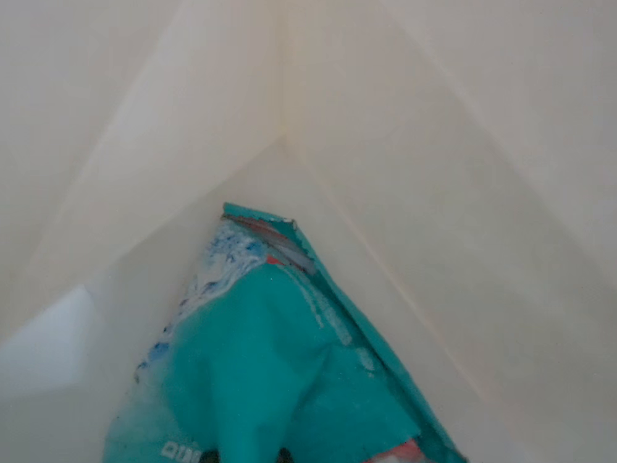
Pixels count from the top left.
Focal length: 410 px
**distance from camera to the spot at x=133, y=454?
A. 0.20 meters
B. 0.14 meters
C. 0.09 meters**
C

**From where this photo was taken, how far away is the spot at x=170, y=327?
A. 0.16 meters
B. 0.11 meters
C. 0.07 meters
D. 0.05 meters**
B

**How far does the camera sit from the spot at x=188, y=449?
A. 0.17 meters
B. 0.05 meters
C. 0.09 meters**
C

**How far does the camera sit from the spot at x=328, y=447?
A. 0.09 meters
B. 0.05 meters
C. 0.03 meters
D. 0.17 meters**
A

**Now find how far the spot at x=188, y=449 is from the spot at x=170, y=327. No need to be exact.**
0.03 meters

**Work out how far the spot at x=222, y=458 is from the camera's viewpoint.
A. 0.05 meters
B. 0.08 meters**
B

